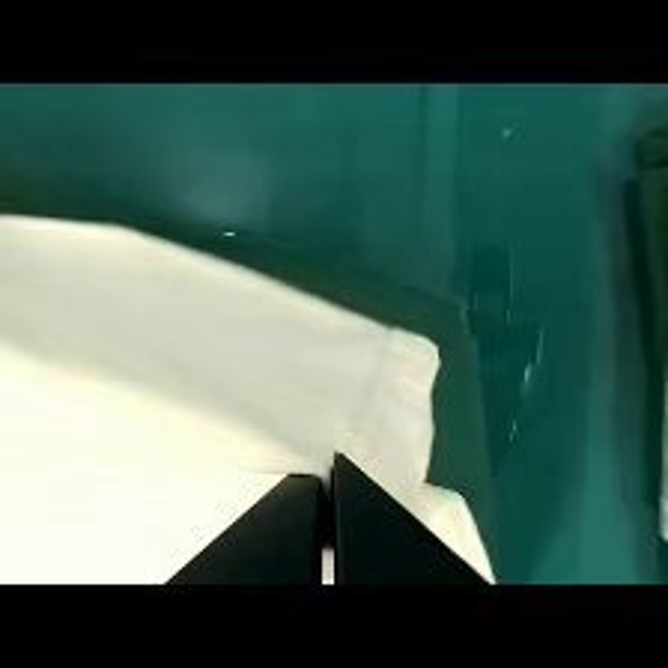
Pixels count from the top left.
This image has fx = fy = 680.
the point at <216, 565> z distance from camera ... 109 mm
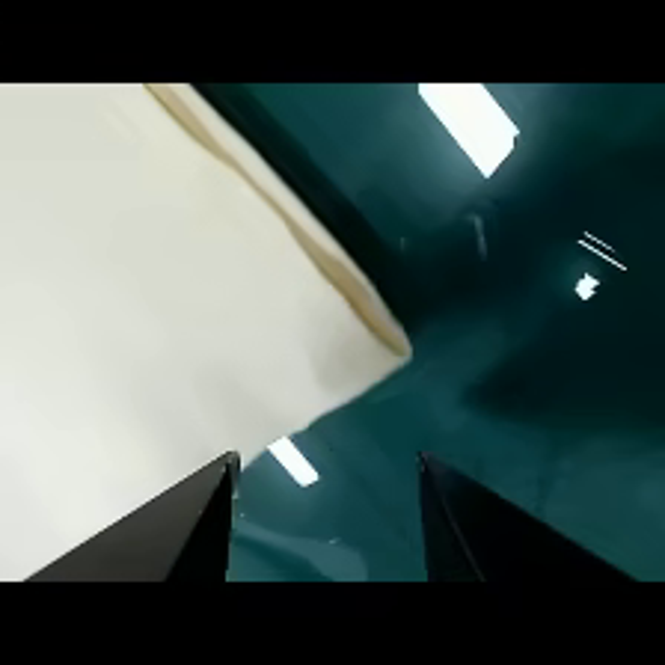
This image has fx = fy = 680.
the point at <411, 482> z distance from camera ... 189 mm
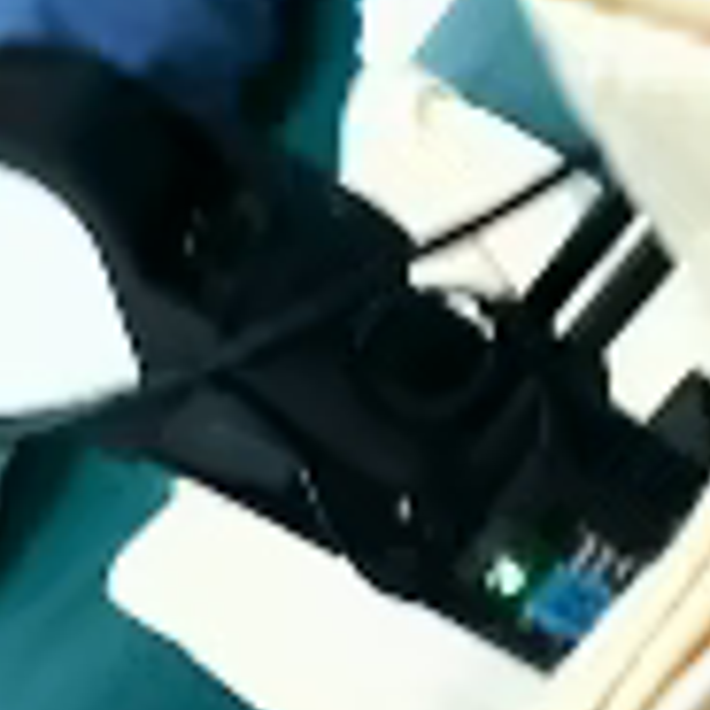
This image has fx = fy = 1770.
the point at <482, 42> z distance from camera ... 596 mm
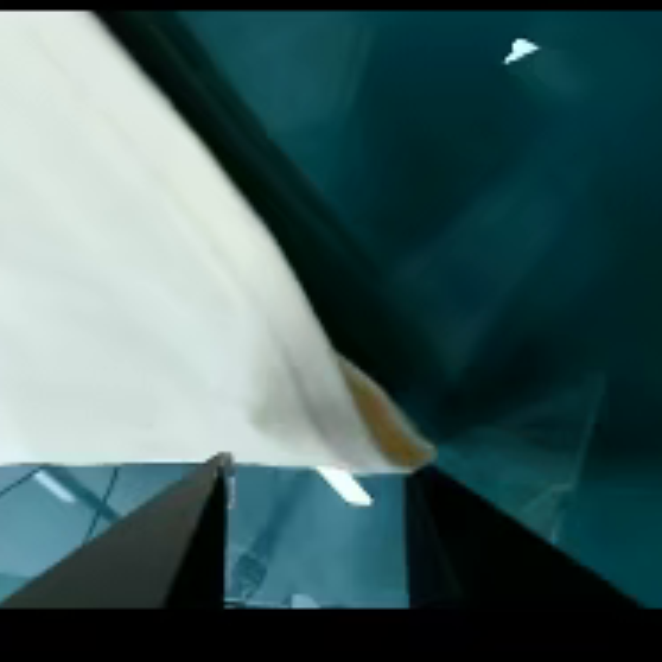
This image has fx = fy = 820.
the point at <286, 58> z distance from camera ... 115 mm
